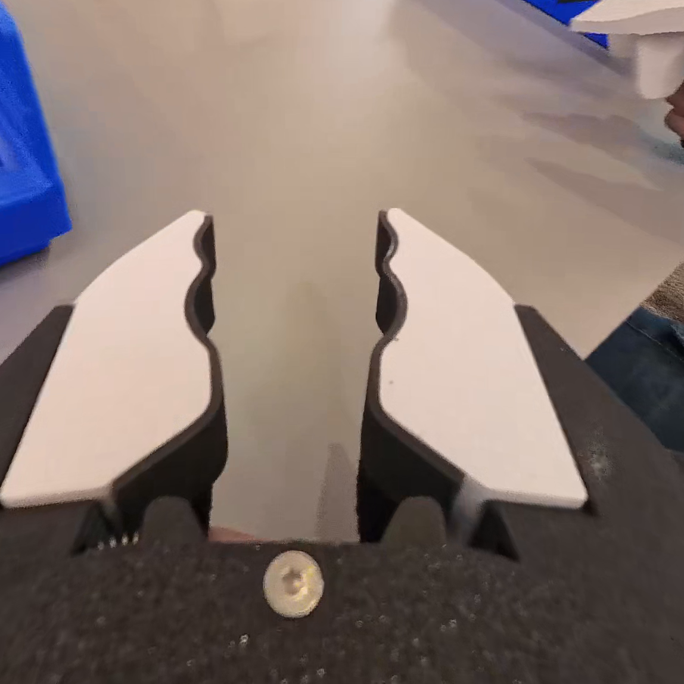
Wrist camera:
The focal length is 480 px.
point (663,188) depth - 0.320 m
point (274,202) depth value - 0.240 m
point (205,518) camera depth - 0.167 m
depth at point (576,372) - 0.084 m
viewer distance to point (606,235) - 0.284 m
